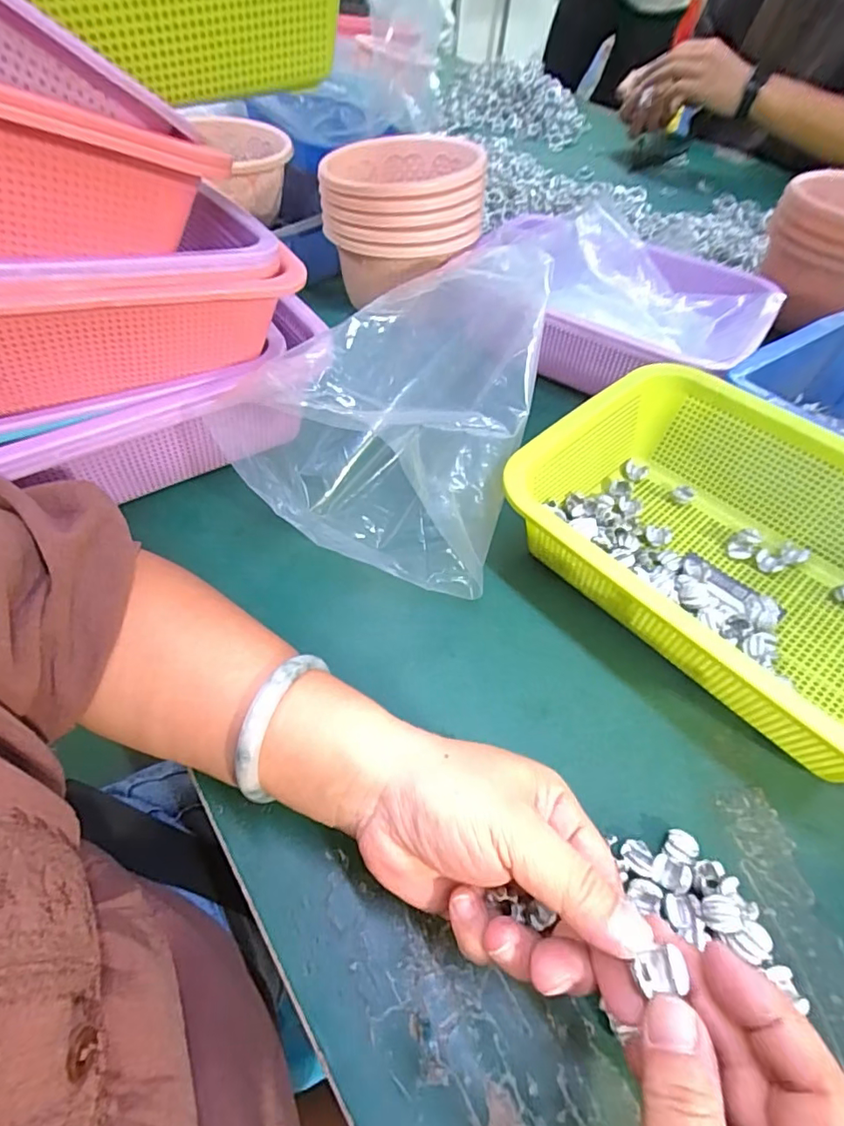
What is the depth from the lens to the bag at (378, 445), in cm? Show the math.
Edges: (476, 249), (476, 599)
Actual span across the view ≈ 26.0 cm
Span in the image = 599 - 249 = 350 px
Focal length ≈ 540 px
Distance = focal length × actual span / span in the image = 540 × 26.0 / 350 = 40.1 cm
